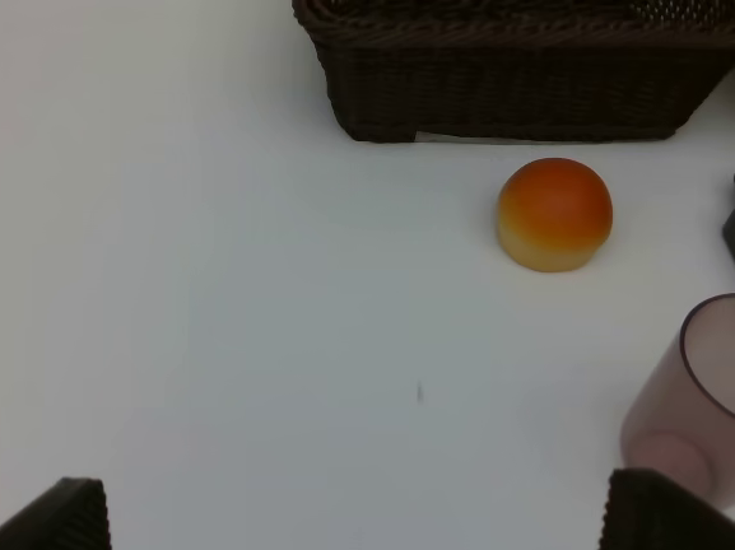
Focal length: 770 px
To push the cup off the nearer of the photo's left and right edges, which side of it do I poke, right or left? left
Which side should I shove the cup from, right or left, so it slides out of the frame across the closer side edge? left
